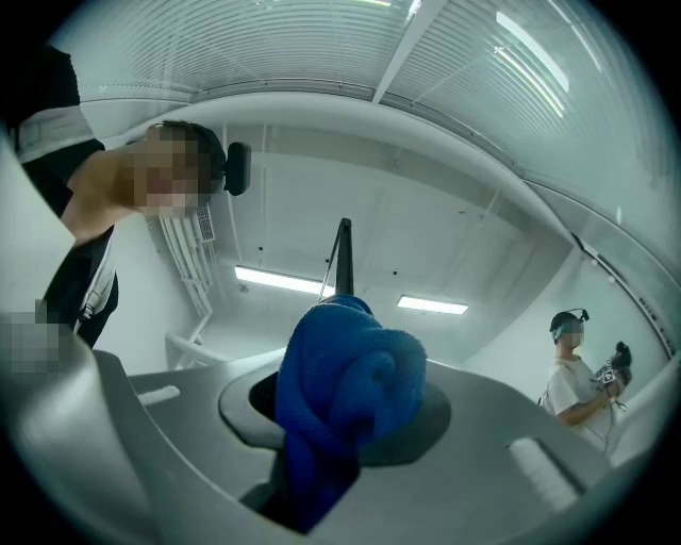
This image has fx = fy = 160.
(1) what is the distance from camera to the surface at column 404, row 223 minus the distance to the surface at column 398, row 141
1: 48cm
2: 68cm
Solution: 2
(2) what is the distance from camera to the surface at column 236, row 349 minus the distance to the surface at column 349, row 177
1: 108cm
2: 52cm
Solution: 2
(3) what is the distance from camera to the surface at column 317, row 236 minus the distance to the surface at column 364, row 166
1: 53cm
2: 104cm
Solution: 1
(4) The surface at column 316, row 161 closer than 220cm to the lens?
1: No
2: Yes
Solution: 2
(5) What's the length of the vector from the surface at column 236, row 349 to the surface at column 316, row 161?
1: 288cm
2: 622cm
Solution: 1
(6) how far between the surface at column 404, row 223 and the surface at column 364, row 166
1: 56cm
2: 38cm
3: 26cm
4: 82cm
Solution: 4
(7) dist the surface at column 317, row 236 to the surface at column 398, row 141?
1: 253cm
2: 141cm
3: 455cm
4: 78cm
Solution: 2
